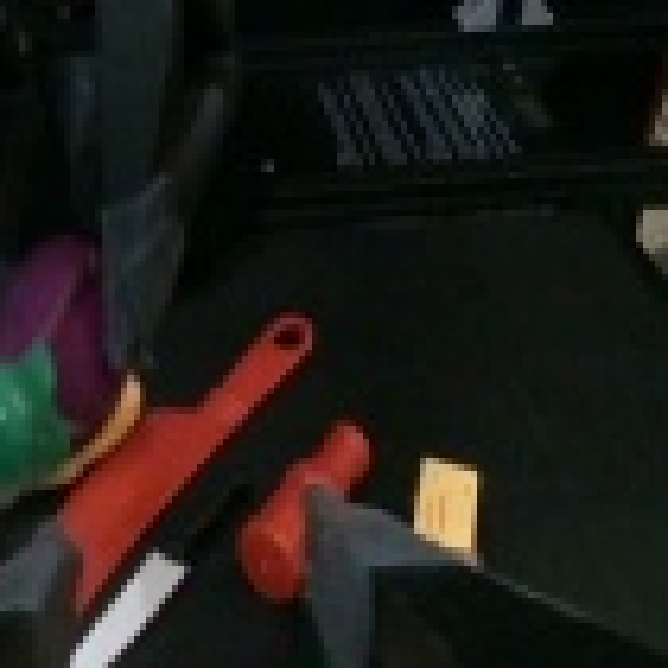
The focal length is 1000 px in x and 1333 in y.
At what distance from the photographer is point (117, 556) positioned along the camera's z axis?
0.442 metres

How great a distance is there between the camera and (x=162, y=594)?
435 millimetres

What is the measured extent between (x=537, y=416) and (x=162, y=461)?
203 mm

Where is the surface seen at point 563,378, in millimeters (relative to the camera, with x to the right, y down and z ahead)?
(124, 19, 578)

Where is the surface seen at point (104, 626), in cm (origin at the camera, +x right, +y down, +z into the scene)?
(-9.9, 9.5, 41.9)

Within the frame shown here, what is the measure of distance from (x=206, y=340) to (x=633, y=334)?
0.811ft

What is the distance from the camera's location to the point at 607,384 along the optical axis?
1.895 feet

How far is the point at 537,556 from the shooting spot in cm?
48.6

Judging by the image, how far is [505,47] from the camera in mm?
837

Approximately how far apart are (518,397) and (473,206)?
0.152 m

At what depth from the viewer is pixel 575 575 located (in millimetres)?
482

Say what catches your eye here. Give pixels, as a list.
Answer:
- eggplant [41,308]

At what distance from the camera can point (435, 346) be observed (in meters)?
0.584

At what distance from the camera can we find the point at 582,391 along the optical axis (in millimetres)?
573
